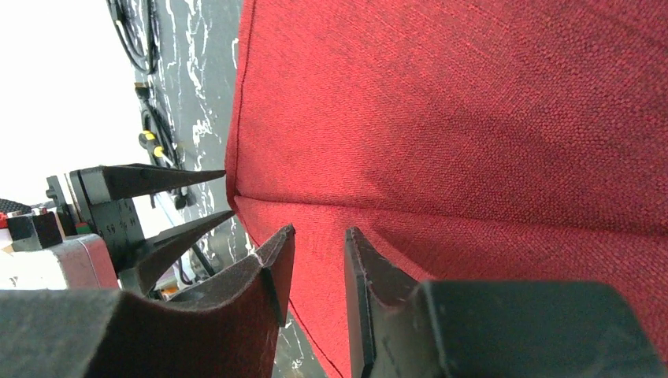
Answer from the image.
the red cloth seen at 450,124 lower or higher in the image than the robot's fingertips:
higher
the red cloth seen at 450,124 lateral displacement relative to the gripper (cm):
right by 5.3
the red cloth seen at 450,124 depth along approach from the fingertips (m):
0.021
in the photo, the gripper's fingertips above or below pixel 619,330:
above
